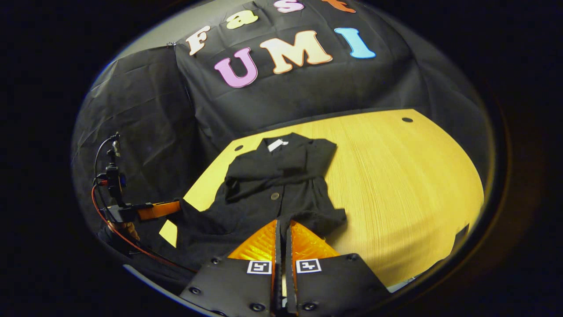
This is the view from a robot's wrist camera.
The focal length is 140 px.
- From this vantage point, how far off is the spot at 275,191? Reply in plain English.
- Looks like 14.2in.
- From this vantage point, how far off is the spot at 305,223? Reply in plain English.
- Looks like 6.4in.
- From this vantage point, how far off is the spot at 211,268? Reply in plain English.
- Looks like 2.4in.
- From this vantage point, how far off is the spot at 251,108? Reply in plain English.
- Looks like 34.0in.
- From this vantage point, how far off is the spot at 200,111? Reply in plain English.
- Looks like 36.8in.
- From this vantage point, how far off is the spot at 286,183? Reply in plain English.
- Looks like 14.4in.
